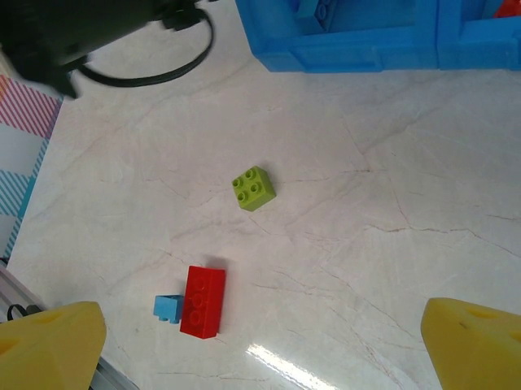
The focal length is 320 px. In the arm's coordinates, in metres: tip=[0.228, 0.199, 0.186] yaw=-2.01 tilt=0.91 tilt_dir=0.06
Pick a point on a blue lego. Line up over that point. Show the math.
Blue lego: at (167, 305)
Spot straight below the gripper: (385, 304)
Error right in the picture ≈ -0.199 m
Error up in the picture ≈ -0.001 m
Picture right, in the arm's axes = (cos(yaw), sin(yaw)) = (cos(-2.01), sin(-2.01)) = (-0.425, -0.905)
Picture up, in the arm's axes = (-sin(yaw), cos(yaw)) = (0.905, -0.425)
Move = error right × picture right + error up × picture up = -0.199 × (-0.425, -0.905) + (-0.001) × (0.905, -0.425) = (0.084, 0.181) m
Goal = tip + move = (0.228, 0.199) + (0.084, 0.181) = (0.312, 0.380) m
Distance to move = √(0.084² + 0.181²) = 0.200 m
Already lined up (within 0.02 m)? 0.200 ≥ 0.02, so no
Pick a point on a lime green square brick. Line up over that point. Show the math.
Lime green square brick: at (254, 190)
Spot straight below the gripper: (385, 304)
Error right in the picture ≈ -0.101 m
Error up in the picture ≈ 0.102 m
Picture right, in the arm's axes = (cos(yaw), sin(yaw)) = (cos(-2.01), sin(-2.01)) = (-0.425, -0.905)
Picture up, in the arm's axes = (-sin(yaw), cos(yaw)) = (0.905, -0.425)
Move = error right × picture right + error up × picture up = -0.101 × (-0.425, -0.905) + 0.102 × (0.905, -0.425) = (0.135, 0.048) m
Goal = tip + move = (0.228, 0.199) + (0.135, 0.048) = (0.363, 0.247) m
Distance to move = √(0.135² + 0.048²) = 0.143 m
Already lined up (within 0.02 m)? 0.143 ≥ 0.02, so no
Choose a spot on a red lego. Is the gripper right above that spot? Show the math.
Red lego: at (205, 283)
Spot straight below the gripper: (385, 304)
Error right in the picture ≈ -0.158 m
Error up in the picture ≈ 0.019 m
Picture right, in the arm's axes = (cos(yaw), sin(yaw)) = (cos(-2.01), sin(-2.01)) = (-0.425, -0.905)
Picture up, in the arm's axes = (-sin(yaw), cos(yaw)) = (0.905, -0.425)
Move = error right × picture right + error up × picture up = -0.158 × (-0.425, -0.905) + 0.019 × (0.905, -0.425) = (0.084, 0.135) m
Goal = tip + move = (0.228, 0.199) + (0.084, 0.135) = (0.312, 0.334) m
Distance to move = √(0.084² + 0.135²) = 0.159 m
Lined up (within 0.02 m)? 0.159 ≥ 0.02, so no
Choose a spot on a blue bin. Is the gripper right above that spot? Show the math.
Blue bin: at (369, 36)
Spot straight below the gripper: (385, 304)
Error right in the picture ≈ 0.025 m, ignoring height (the point only appears left of the landing spot because of the viewpoint)
Error up in the picture ≈ 0.185 m
Picture right, in the arm's axes = (cos(yaw), sin(yaw)) = (cos(-2.01), sin(-2.01)) = (-0.425, -0.905)
Picture up, in the arm's axes = (-sin(yaw), cos(yaw)) = (0.905, -0.425)
Move = error right × picture right + error up × picture up = 0.025 × (-0.425, -0.905) + 0.185 × (0.905, -0.425) = (0.157, -0.101) m
Goal = tip + move = (0.228, 0.199) + (0.157, -0.101) = (0.385, 0.098) m
Distance to move = √(0.157² + (-0.101)²) = 0.187 m
Lined up (within 0.02 m)? 0.187 ≥ 0.02, so no
